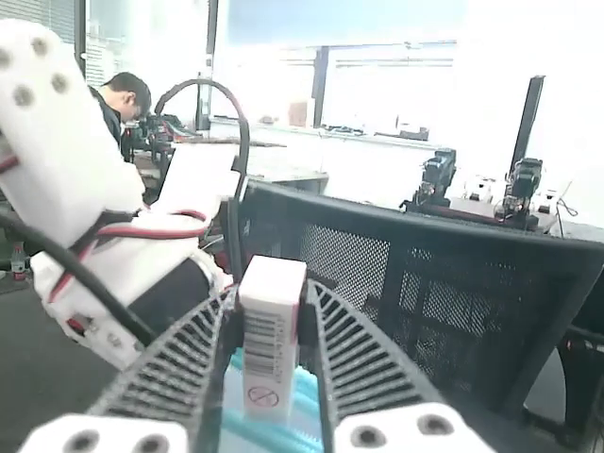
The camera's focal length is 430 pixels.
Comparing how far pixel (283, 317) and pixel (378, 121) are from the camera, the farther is pixel (378, 121).
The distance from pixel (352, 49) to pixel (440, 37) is 50cm.
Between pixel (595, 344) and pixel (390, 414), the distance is 156cm.
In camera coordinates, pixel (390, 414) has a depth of 8cm.
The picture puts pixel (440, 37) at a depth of 219cm.
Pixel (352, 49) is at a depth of 247cm.
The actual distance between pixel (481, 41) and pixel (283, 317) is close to 234cm.
